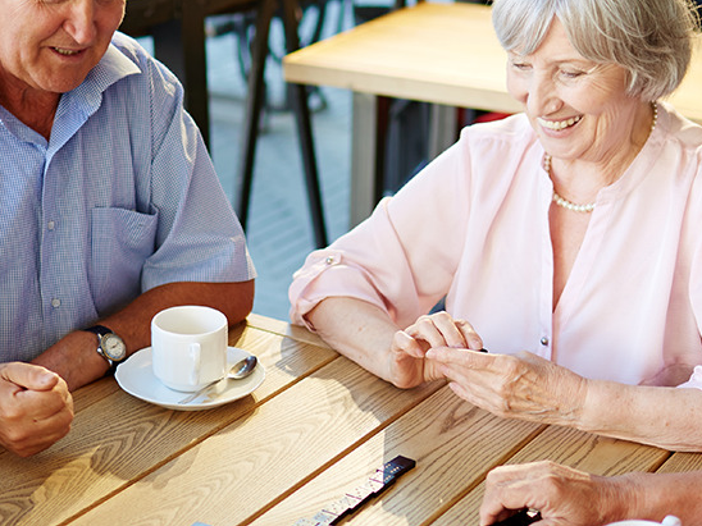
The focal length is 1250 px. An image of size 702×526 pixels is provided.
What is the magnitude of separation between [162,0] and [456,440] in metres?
1.99

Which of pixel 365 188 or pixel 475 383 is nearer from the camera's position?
pixel 475 383

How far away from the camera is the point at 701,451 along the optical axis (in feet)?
5.50

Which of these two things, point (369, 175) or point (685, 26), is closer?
point (685, 26)

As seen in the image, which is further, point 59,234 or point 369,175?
point 369,175

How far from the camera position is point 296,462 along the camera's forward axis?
5.22 feet

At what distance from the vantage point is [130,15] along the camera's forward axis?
3207mm

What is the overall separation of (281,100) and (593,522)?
17.6 feet

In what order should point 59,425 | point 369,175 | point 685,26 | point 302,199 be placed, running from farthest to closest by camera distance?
point 302,199 → point 369,175 → point 685,26 → point 59,425

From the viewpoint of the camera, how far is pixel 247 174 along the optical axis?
4.25 m

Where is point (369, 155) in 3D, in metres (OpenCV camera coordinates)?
(0.06, -0.35, 4.12)

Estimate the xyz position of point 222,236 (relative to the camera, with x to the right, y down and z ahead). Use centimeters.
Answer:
(-22, -5, 212)

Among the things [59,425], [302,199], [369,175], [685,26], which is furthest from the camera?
[302,199]

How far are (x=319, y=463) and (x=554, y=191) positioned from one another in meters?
0.68

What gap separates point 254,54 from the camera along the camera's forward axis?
13.5 ft

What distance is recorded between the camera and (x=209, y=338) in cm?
171

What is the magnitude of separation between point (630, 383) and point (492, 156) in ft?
1.40

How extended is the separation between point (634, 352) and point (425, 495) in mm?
576

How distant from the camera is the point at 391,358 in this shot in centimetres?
181

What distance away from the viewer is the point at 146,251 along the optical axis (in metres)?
2.15

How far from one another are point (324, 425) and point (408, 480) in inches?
7.0

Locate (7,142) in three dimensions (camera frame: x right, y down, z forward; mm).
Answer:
(-546, -191, 1952)

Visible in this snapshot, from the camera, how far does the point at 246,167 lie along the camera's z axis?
4.26 metres
